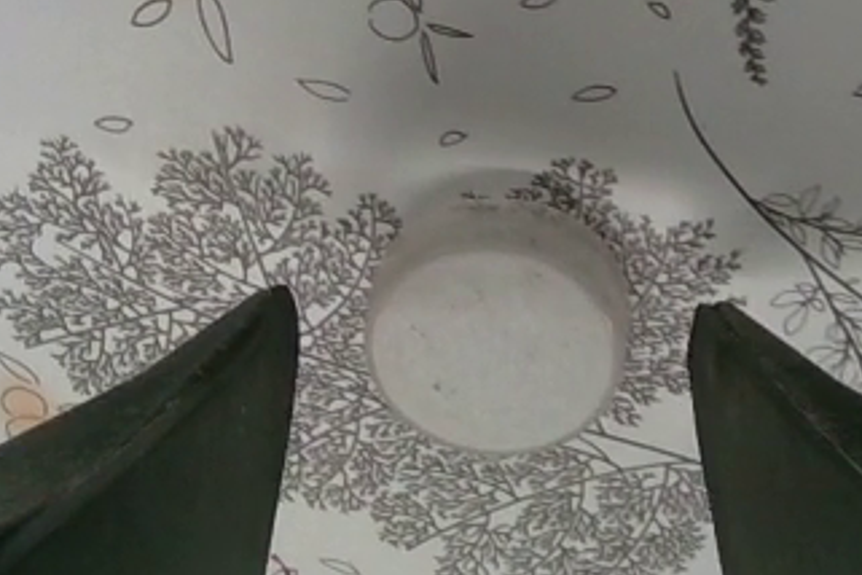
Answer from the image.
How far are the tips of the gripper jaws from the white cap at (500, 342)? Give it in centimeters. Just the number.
0.7
